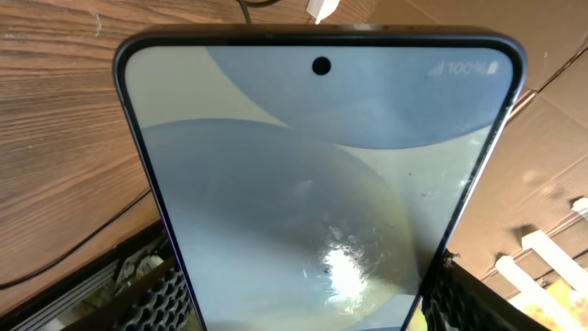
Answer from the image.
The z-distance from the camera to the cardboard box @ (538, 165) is 76.4 cm.
